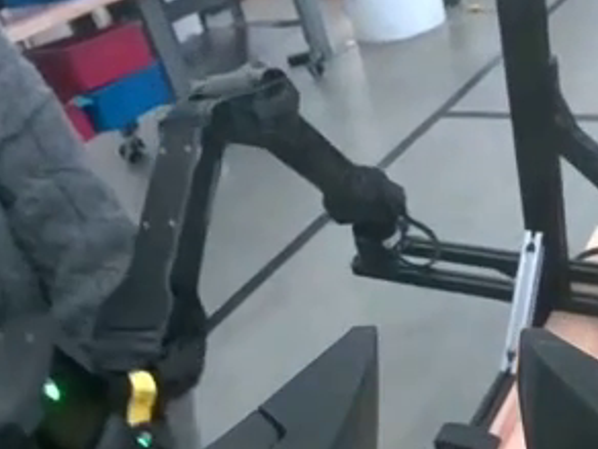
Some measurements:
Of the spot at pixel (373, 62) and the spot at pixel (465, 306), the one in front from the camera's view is the spot at pixel (465, 306).
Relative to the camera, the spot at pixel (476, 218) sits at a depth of 257 centimeters.
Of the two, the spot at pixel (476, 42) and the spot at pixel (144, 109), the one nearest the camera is the spot at pixel (144, 109).
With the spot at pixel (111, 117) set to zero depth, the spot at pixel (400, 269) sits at -251 centimeters.
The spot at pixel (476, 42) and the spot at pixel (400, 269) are 396 centimeters apart.
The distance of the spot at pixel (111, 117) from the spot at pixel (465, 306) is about 208 centimeters.
